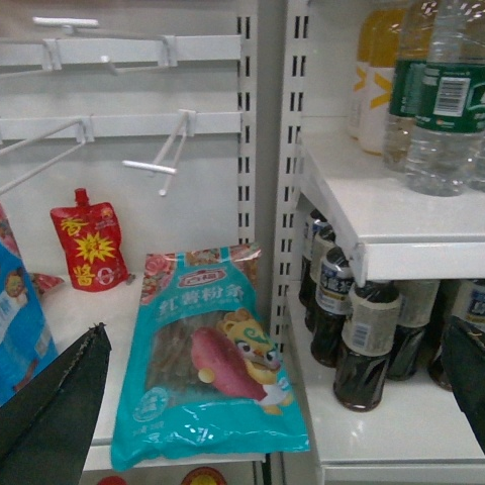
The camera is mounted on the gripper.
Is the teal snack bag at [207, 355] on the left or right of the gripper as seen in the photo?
Left
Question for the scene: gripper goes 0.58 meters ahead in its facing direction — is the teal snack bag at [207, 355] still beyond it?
Nope
